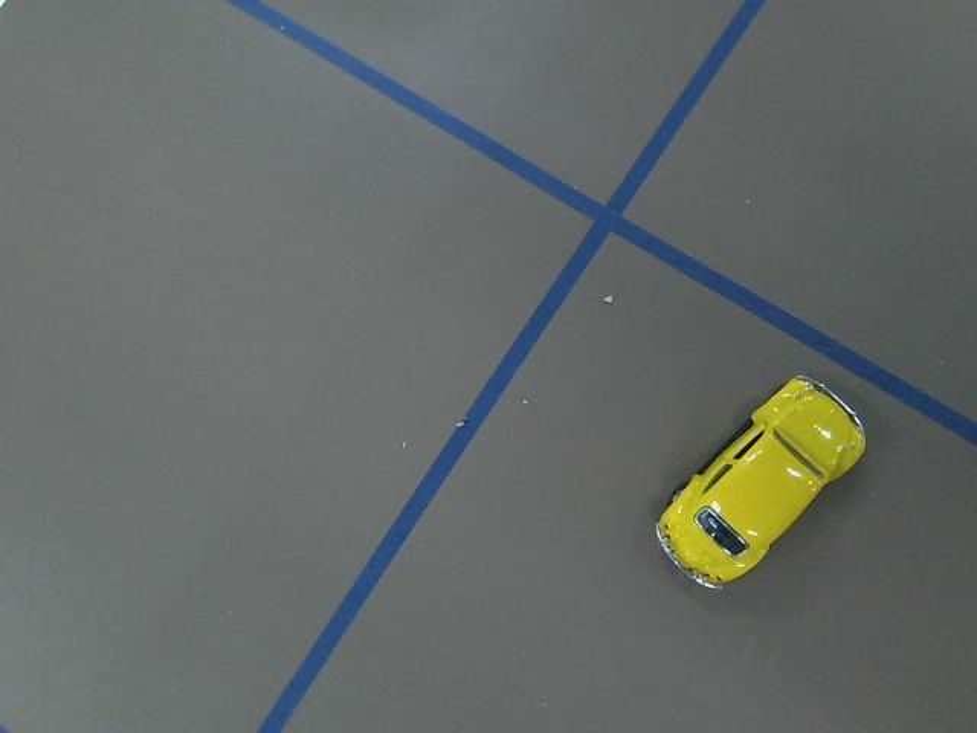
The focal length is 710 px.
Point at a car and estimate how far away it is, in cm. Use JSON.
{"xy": [760, 483], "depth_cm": 31.6}
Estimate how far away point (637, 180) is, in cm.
37.4
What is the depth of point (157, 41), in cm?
42.2
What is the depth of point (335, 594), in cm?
35.6
